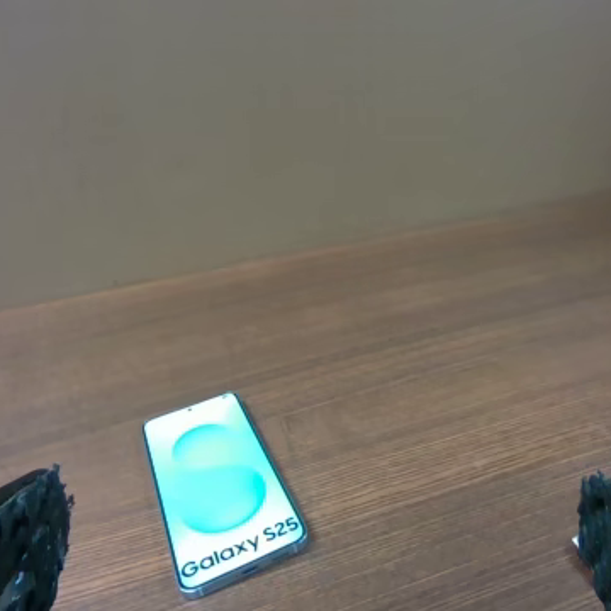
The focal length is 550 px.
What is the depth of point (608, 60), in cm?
65.8
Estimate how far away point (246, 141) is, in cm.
57.7
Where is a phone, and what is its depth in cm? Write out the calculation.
Location: (235, 525)
Endpoints: (162, 512), (278, 472)
Span in pixels = √((278 - 162)² + (512 - 472)²) = 123 px
Physical span ≈ 6.9 cm
Depth = focal length × physical span / span in pixels = 550 × 6.9 / 123 = 30.9 cm
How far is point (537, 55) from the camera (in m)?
0.627
